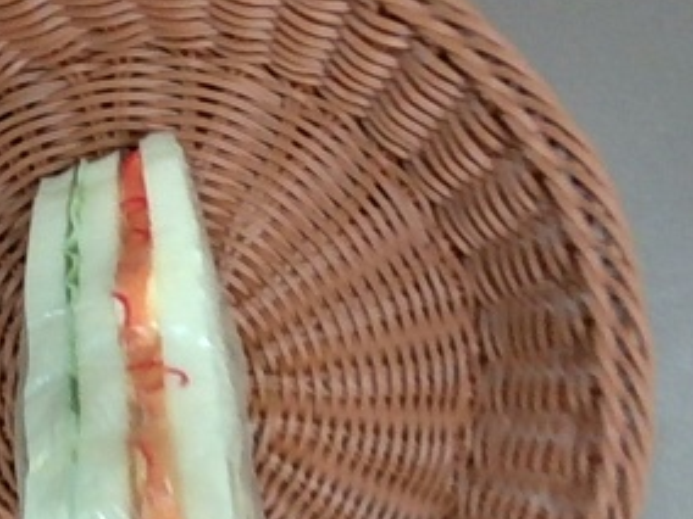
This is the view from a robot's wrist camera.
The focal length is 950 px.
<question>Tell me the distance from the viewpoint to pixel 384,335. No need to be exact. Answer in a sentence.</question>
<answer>The distance from the camera to pixel 384,335 is 307 mm.</answer>
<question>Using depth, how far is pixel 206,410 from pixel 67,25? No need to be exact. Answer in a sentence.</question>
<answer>The estimated distance from pixel 67,25 to pixel 206,410 is 134 mm.</answer>
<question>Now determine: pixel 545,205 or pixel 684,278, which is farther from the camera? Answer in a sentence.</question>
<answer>Measured from the camera, the farther of pixel 545,205 and pixel 684,278 is pixel 684,278.</answer>
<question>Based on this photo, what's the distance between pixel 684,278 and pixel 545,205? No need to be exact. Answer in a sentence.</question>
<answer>The real-world distance between pixel 684,278 and pixel 545,205 is approximately 87 mm.</answer>
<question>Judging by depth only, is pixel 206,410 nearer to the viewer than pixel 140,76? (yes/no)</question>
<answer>yes</answer>
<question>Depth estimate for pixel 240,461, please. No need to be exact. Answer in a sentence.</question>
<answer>The distance from the camera to pixel 240,461 comes out to 226 mm.</answer>
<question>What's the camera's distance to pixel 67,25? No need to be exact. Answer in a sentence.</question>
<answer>Pixel 67,25 appears at a camera distance of 285 mm.</answer>
